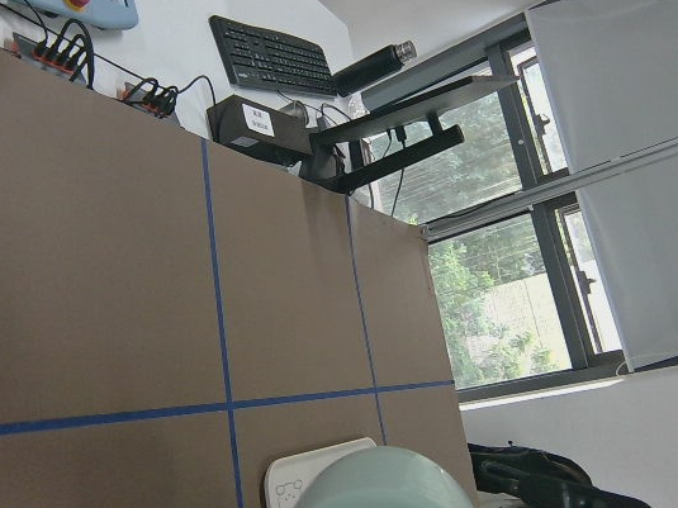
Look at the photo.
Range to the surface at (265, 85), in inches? about 49.3 in
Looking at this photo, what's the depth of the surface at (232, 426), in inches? about 30.3 in
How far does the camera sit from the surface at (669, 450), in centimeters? about 213.7 cm
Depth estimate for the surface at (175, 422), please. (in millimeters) about 691 mm
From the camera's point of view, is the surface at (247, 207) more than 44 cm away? yes
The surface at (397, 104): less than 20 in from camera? no
